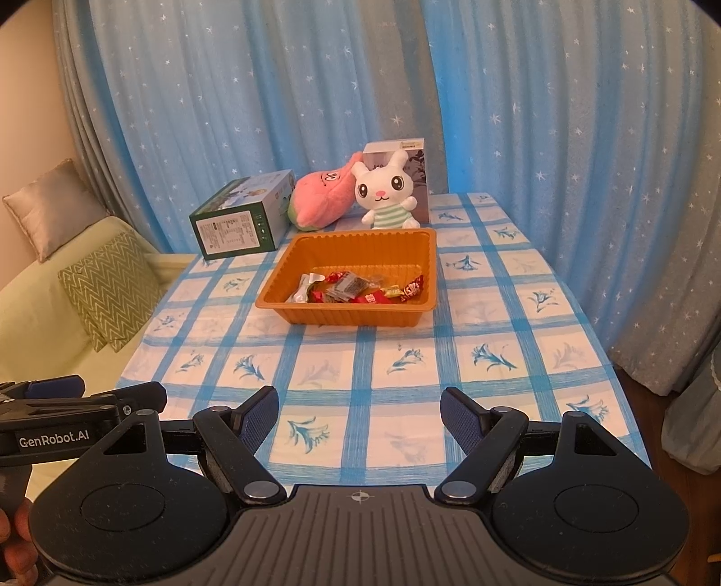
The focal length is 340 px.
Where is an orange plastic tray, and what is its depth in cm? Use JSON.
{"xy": [292, 257], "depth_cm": 62.0}
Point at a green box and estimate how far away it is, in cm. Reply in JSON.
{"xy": [238, 219], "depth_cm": 72.6}
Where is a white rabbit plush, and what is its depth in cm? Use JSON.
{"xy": [387, 194], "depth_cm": 65.4}
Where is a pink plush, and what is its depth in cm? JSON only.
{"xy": [321, 199], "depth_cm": 75.3}
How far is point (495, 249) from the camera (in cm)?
64.0
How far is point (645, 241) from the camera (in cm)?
76.9
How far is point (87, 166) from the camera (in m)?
1.150
